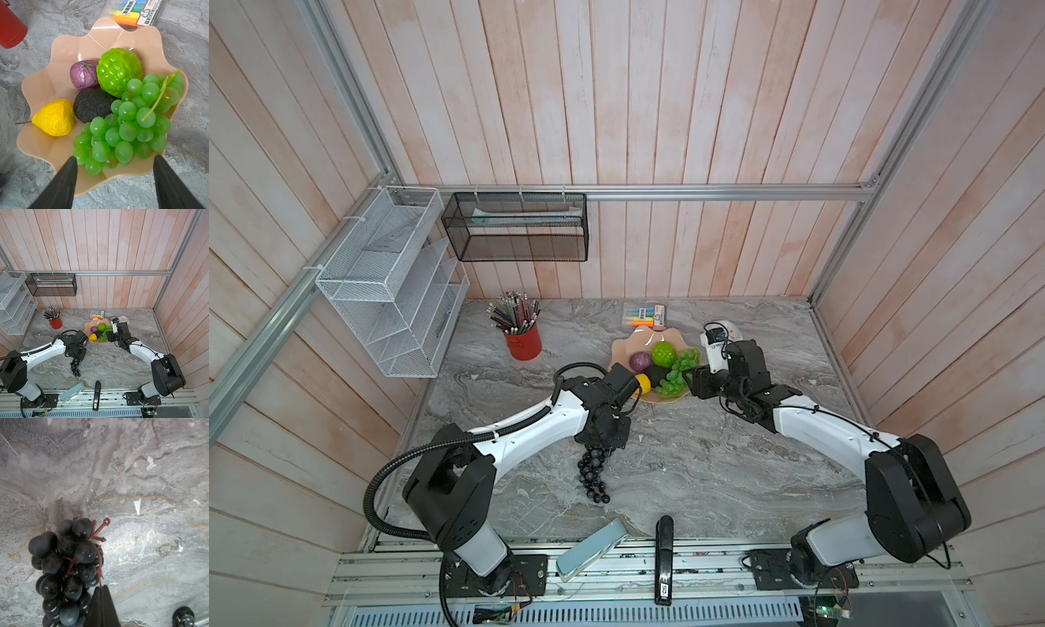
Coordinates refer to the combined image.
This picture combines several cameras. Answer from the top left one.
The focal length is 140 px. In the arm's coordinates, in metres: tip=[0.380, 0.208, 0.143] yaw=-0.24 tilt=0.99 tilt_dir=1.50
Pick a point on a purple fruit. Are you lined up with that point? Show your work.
Purple fruit: pixel (83, 74)
Spot straight below the gripper: (123, 163)
Gap right in the image ≈ -0.065 m
Gap up in the image ≈ 0.122 m
Image right, in the arm's axes = (cos(yaw), sin(yaw)) = (cos(-0.24), sin(-0.24)) = (0.971, -0.238)
Image up, in the arm's axes = (-sin(yaw), cos(yaw)) = (0.238, 0.971)
Move = gap right × image right + gap up × image up = -0.065 × (0.971, -0.238) + 0.122 × (0.238, 0.971) = (-0.034, 0.134) m
New position = tip + move = (0.380, 0.208) + (-0.034, 0.134) = (0.346, 0.342) m
Length of the move = √((-0.034)² + 0.134²) = 0.138 m
Lined up (within 0.02 m)? 0.138 ≥ 0.02, so no
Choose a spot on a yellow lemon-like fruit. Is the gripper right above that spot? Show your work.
Yellow lemon-like fruit: pixel (55, 118)
Spot straight below the gripper: (123, 163)
Gap right in the image ≈ -0.097 m
Gap up in the image ≈ 0.054 m
Image right, in the arm's axes = (cos(yaw), sin(yaw)) = (cos(-0.24), sin(-0.24)) = (0.971, -0.238)
Image up, in the arm's axes = (-sin(yaw), cos(yaw)) = (0.238, 0.971)
Move = gap right × image right + gap up × image up = -0.097 × (0.971, -0.238) + 0.054 × (0.238, 0.971) = (-0.081, 0.076) m
New position = tip + move = (0.380, 0.208) + (-0.081, 0.076) = (0.299, 0.284) m
Length of the move = √((-0.081)² + 0.076²) = 0.111 m
Lined up (within 0.02 m)? 0.111 ≥ 0.02, so no
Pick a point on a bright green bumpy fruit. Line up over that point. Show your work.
Bright green bumpy fruit: pixel (118, 70)
Spot straight below the gripper: (123, 163)
Gap right in the image ≈ -0.003 m
Gap up in the image ≈ 0.106 m
Image right, in the arm's axes = (cos(yaw), sin(yaw)) = (cos(-0.24), sin(-0.24)) = (0.971, -0.238)
Image up, in the arm's axes = (-sin(yaw), cos(yaw)) = (0.238, 0.971)
Move = gap right × image right + gap up × image up = -0.003 × (0.971, -0.238) + 0.106 × (0.238, 0.971) = (0.022, 0.104) m
New position = tip + move = (0.380, 0.208) + (0.022, 0.104) = (0.402, 0.312) m
Length of the move = √(0.022² + 0.104²) = 0.106 m
Lined up before the move (within 0.02 m)? 0.106 ≥ 0.02, so no
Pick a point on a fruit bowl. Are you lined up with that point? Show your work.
Fruit bowl: pixel (64, 46)
Spot straight below the gripper: (123, 163)
Gap right in the image ≈ -0.113 m
Gap up in the image ≈ 0.189 m
Image right, in the arm's axes = (cos(yaw), sin(yaw)) = (cos(-0.24), sin(-0.24)) = (0.971, -0.238)
Image up, in the arm's axes = (-sin(yaw), cos(yaw)) = (0.238, 0.971)
Move = gap right × image right + gap up × image up = -0.113 × (0.971, -0.238) + 0.189 × (0.238, 0.971) = (-0.065, 0.210) m
New position = tip + move = (0.380, 0.208) + (-0.065, 0.210) = (0.315, 0.418) m
Length of the move = √((-0.065)² + 0.210²) = 0.220 m
Lined up (within 0.02 m)? 0.220 ≥ 0.02, so no
